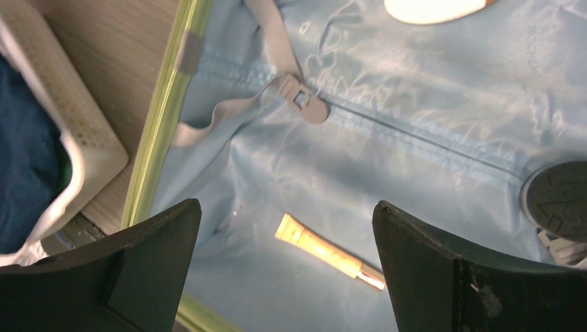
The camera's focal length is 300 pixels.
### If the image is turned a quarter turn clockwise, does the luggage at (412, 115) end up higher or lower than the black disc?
higher

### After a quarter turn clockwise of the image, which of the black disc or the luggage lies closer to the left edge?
the black disc

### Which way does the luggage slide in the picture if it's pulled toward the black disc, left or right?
right

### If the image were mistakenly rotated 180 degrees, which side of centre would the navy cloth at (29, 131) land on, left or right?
right

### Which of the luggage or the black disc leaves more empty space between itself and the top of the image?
the black disc

